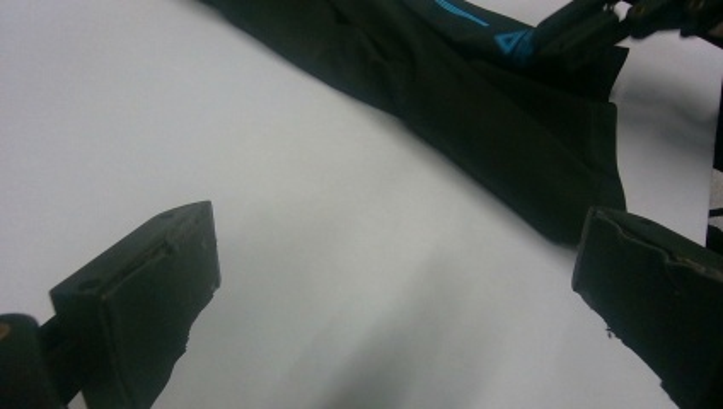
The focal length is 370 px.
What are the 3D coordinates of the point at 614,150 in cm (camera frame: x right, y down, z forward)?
(16.2, -3.5, 23.6)

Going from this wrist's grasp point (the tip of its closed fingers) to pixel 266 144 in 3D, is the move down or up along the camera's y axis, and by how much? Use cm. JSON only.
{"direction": "up", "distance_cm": 4.0}

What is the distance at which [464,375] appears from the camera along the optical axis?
14.6 centimetres

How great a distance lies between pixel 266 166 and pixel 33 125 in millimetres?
111

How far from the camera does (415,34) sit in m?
0.259

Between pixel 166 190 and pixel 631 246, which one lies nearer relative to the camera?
pixel 631 246

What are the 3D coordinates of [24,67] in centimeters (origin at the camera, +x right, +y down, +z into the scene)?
(-17.9, -7.3, 19.5)

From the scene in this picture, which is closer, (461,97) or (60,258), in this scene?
(60,258)

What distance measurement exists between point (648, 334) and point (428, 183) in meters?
0.138

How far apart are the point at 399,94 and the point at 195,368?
174mm

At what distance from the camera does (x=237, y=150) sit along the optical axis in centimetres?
19.0

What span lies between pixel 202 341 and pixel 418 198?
0.119m

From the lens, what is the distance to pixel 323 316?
150 millimetres

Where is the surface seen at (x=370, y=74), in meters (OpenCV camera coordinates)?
(0.006, -0.082, 0.233)

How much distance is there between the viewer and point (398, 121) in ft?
0.743

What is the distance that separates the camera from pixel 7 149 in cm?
16.6

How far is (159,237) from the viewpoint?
0.232ft

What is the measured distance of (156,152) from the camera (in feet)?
0.589

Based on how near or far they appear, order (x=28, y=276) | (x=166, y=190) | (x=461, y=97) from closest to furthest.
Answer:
1. (x=28, y=276)
2. (x=166, y=190)
3. (x=461, y=97)

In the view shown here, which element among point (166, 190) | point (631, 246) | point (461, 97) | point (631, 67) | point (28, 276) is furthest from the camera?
point (631, 67)

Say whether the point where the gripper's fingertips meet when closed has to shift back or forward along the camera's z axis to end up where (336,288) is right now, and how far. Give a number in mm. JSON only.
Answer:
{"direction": "forward", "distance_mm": 44}

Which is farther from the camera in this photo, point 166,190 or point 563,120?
point 563,120

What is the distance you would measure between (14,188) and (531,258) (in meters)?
0.237

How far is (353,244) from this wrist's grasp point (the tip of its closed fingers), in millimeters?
60

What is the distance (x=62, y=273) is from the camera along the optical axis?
0.140 m

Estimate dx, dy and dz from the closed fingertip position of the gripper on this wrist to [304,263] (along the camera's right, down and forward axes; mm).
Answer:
(-35, 18, 48)
